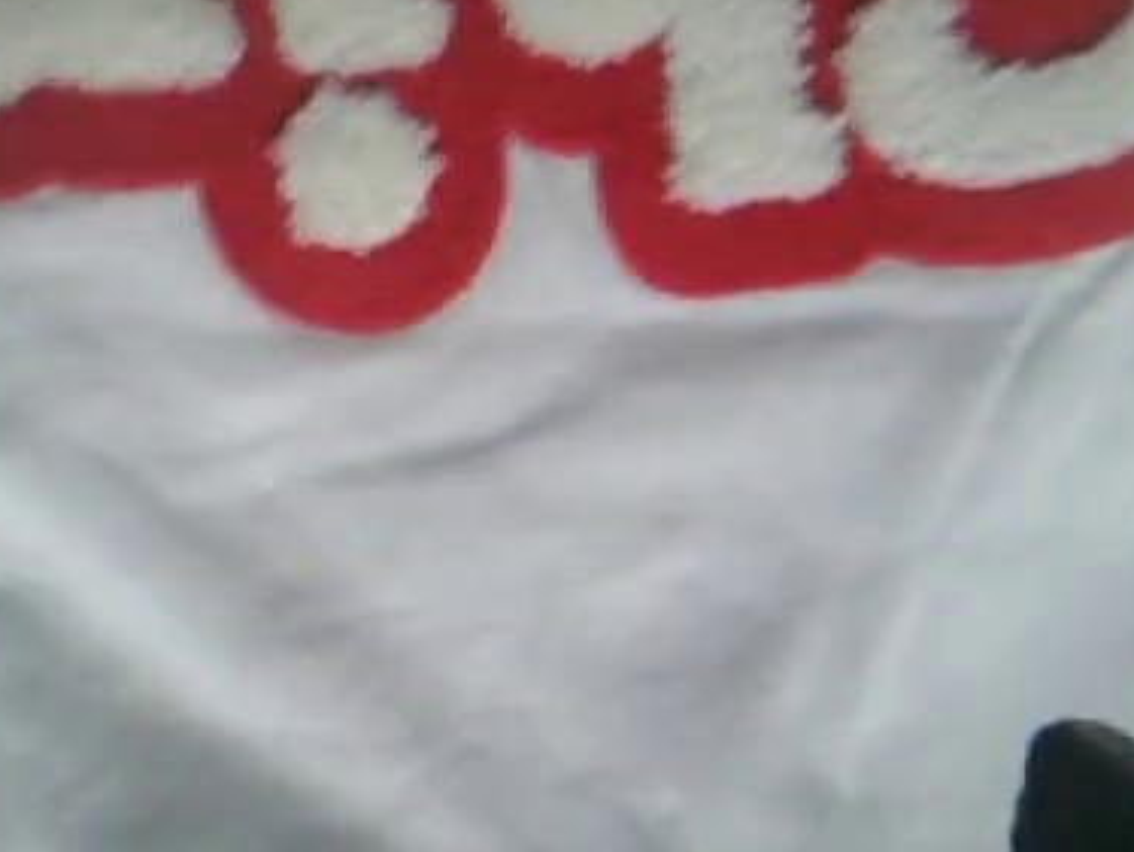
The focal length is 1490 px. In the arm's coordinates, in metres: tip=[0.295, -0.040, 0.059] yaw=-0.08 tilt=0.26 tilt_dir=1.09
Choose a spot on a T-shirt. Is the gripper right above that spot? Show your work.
T-shirt: pixel (495, 319)
Going straight down, the gripper lands at: (410, 583)
Error right in the image ≈ 0.010 m
Error up in the image ≈ 0.035 m
Image right, in the arm's axes = (cos(yaw), sin(yaw)) = (cos(-0.08), sin(-0.08)) = (0.997, -0.080)
Image up, in the arm's axes = (-sin(yaw), cos(yaw)) = (0.080, 0.997)
Move = error right × image right + error up × image up = 0.010 × (0.997, -0.080) + 0.035 × (0.080, 0.997) = (0.013, 0.034) m
Target = tip + move = (0.295, -0.040) + (0.013, 0.034) = (0.308, -0.006) m
Length of the move = √(0.013² + 0.034²) = 0.036 m
Lined up (within 0.02 m)? 0.036 ≥ 0.02, so no
